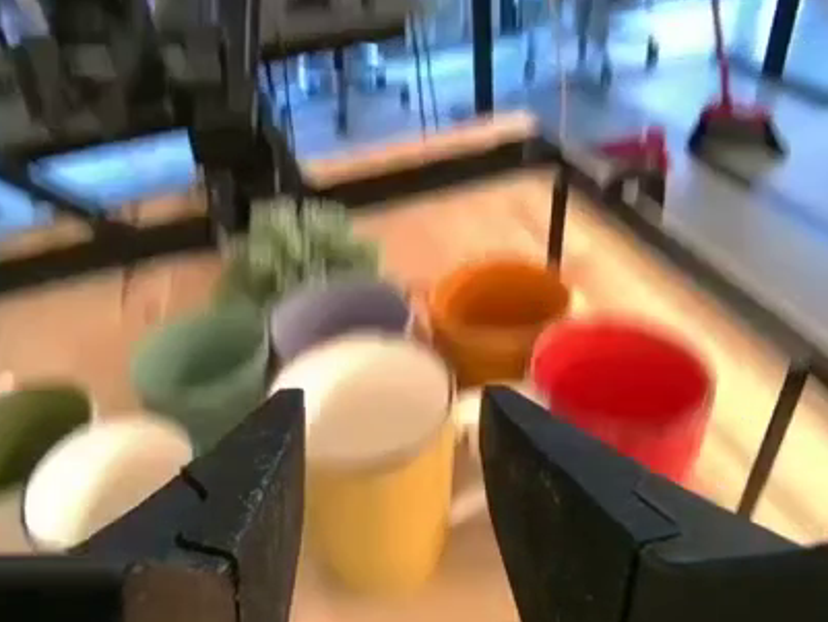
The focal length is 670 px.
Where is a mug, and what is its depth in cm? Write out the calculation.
Position in the image: (372, 381)
Endpoints: (356, 335), (409, 588)
Apparent span = √((409 − 356)² + (588 − 335)²) = 258 px
True span ≈ 13.8 cm
Depth = focal length × true span ÷ apparent span = 670 × 13.8 ÷ 258 = 35.8 cm
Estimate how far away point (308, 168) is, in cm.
94.0
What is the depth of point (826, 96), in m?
2.838
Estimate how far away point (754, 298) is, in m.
0.555
